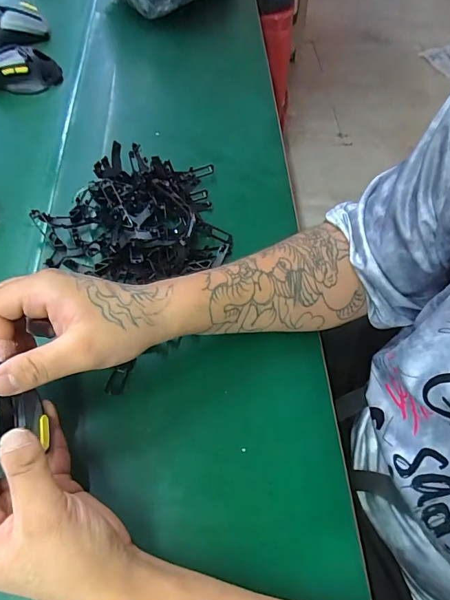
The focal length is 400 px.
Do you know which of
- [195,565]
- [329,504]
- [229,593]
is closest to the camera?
[229,593]

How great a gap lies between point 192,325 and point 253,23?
0.776 meters

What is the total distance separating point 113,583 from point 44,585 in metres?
0.038

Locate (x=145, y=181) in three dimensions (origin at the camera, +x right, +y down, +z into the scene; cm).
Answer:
(-8.8, -12.6, 44.8)

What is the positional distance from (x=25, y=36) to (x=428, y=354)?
73.5cm

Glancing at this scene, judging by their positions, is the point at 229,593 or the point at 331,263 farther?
the point at 331,263

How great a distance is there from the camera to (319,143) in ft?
5.668

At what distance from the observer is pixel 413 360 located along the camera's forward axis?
0.995 ft

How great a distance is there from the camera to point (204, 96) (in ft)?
2.088

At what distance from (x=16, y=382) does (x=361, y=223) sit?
1.023ft

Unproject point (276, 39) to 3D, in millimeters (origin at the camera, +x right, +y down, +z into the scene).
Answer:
(152, -790, 1337)

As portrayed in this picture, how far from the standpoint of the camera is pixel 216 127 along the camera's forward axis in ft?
1.983

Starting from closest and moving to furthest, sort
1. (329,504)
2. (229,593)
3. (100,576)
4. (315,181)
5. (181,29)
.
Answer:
1. (100,576)
2. (229,593)
3. (329,504)
4. (181,29)
5. (315,181)

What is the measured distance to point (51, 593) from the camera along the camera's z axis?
20.3cm

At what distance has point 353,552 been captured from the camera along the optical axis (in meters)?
0.321

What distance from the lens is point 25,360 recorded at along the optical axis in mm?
248

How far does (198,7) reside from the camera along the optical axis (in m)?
0.745

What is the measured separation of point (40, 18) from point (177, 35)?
0.716 ft

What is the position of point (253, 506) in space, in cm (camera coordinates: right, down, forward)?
(2.4, 17.5, 31.9)

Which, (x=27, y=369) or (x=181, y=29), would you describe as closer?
(x=27, y=369)

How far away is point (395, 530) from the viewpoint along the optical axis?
362 mm

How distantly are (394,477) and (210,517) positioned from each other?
0.532 ft

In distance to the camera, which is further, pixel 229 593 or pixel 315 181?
pixel 315 181
